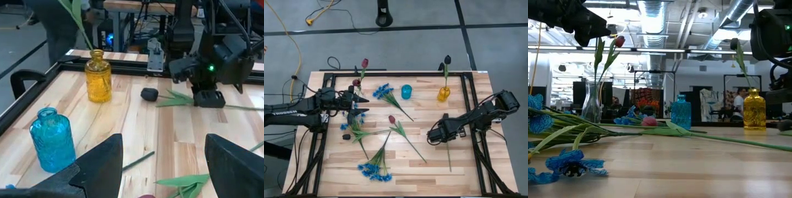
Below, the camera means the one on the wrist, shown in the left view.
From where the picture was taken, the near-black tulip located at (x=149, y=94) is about 58.4 cm away.
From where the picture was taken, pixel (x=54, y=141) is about 36.1 cm away.
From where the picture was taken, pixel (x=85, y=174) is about 6.6 cm away.
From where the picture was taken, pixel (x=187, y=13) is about 58.2 cm away.
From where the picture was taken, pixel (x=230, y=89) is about 65.5 cm away.
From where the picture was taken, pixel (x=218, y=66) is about 41.3 cm away.
